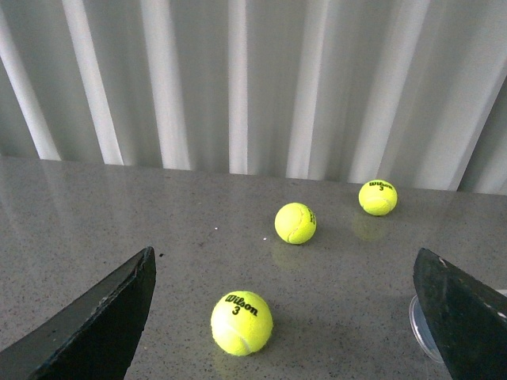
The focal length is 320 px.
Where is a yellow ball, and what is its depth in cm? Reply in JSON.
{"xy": [242, 321], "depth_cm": 32.3}
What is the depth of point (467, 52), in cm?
56.1
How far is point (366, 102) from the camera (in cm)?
62.2
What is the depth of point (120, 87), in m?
0.653
